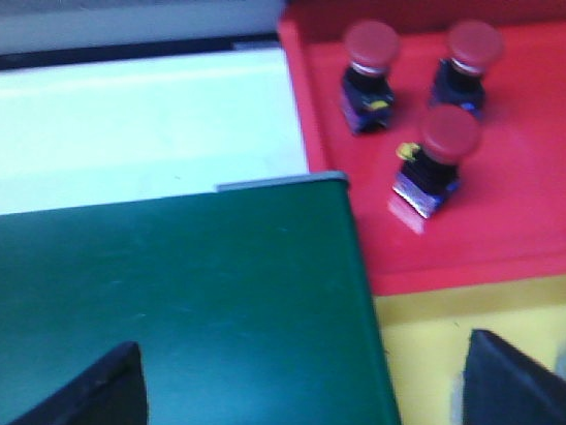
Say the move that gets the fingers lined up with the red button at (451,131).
8.8cm to the right / 2.1cm up
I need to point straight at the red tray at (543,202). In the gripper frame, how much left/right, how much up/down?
17.5cm to the right / 3.8cm down
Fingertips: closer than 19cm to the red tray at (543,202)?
no
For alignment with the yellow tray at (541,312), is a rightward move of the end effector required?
yes
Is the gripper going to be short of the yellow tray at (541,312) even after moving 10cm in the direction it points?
yes
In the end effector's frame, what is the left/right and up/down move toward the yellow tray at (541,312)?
15.7cm to the right / 9.7cm down
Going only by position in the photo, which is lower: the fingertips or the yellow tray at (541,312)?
the fingertips
